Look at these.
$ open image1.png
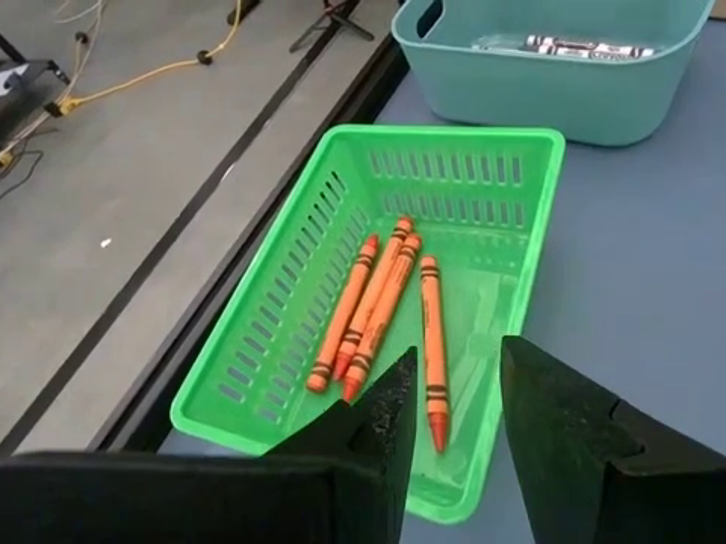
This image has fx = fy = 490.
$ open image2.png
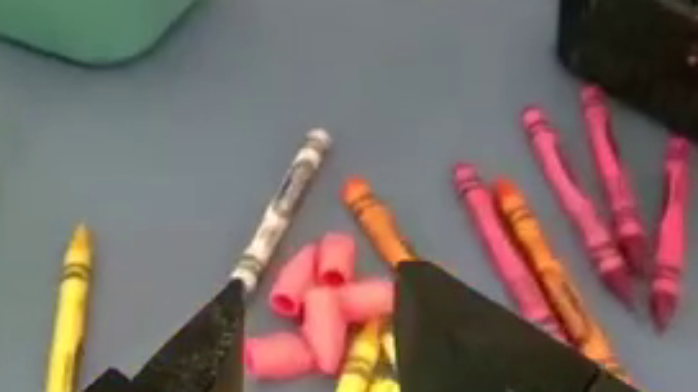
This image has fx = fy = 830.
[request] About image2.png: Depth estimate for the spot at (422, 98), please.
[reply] The spot at (422, 98) sits about 1.1 feet away.
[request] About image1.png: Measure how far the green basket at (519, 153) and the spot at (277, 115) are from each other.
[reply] approx 5.9 feet
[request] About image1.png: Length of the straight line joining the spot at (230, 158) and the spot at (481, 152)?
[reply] Looks like 5.7 feet.
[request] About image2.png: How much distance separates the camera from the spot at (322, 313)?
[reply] I'd say 0.8 feet.
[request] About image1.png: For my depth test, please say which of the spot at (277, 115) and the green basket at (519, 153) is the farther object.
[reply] The spot at (277, 115) is further away.
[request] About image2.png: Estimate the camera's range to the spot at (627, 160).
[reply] It's 1.1 feet away.
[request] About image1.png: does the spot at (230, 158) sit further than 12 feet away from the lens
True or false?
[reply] False.
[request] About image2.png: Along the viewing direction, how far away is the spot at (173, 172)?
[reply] Around 1.0 feet.
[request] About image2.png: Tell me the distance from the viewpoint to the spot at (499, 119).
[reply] 1.1 feet.
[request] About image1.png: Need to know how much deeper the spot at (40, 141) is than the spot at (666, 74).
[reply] By about 7.2 feet.
